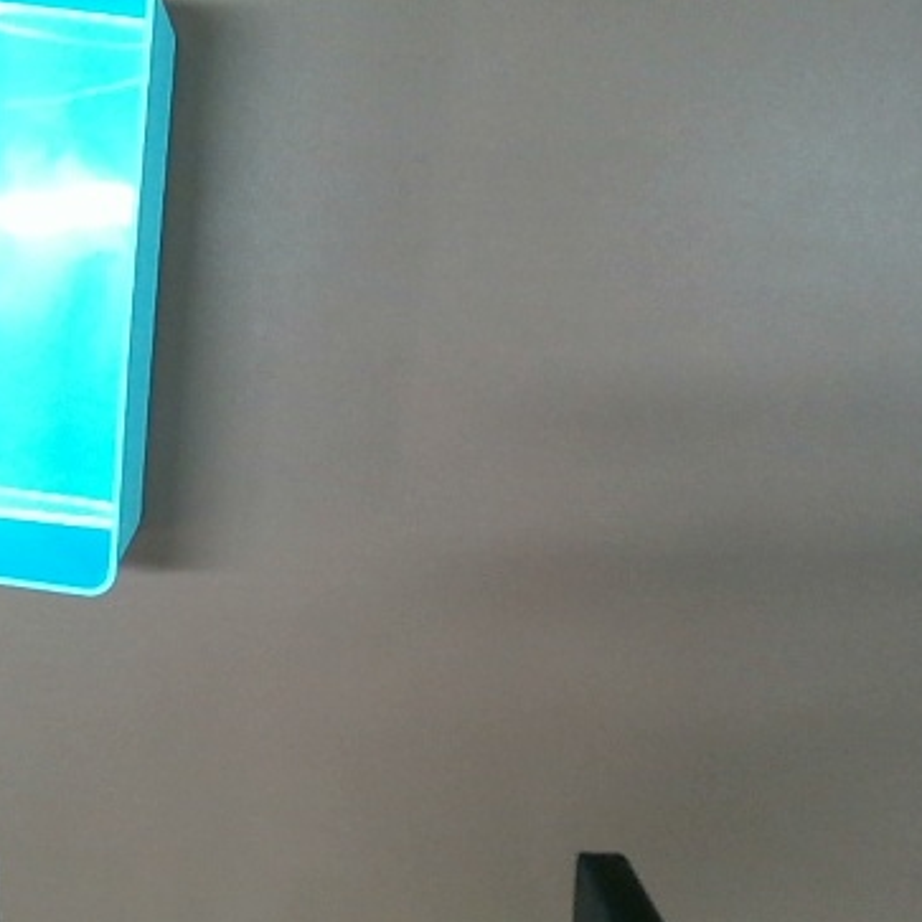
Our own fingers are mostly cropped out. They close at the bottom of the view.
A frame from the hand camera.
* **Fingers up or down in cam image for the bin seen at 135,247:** up
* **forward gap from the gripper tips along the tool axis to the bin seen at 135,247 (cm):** 36.3
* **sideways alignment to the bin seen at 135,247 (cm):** 10.1 to the left
